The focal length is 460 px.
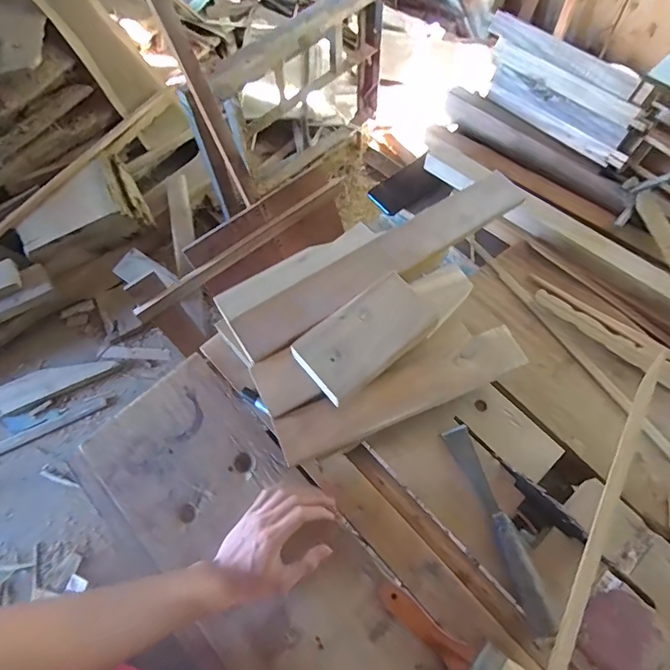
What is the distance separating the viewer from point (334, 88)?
2.232m

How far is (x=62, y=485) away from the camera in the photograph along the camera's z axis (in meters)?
1.514

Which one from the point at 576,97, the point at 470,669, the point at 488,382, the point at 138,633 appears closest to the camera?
the point at 138,633

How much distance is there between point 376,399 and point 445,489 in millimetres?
162

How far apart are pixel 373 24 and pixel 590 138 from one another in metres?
0.949

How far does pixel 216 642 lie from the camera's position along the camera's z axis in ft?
1.730

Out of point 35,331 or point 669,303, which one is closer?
point 669,303

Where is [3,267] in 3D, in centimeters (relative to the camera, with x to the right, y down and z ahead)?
(-117.1, -23.9, 162.5)

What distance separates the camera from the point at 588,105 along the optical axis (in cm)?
86.0

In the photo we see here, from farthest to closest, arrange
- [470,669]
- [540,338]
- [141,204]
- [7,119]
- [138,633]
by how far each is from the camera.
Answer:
[7,119] > [141,204] > [540,338] > [470,669] > [138,633]

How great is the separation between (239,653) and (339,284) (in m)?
0.457

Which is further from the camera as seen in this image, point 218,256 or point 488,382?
point 218,256

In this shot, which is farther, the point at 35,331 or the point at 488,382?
the point at 35,331

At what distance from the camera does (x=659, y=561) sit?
1.839ft

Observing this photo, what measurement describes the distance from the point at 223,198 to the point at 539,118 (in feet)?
3.527

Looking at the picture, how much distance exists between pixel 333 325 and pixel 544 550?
1.260 ft

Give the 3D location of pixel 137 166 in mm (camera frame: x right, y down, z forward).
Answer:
(-864, -738, 2018)

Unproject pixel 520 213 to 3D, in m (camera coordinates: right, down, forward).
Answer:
(0.330, -0.216, 0.817)

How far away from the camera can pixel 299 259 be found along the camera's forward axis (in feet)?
2.241

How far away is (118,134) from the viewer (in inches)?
74.41

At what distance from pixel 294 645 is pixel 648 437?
54.3 cm

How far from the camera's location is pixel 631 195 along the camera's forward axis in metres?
0.831

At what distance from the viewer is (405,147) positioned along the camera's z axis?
216.7cm
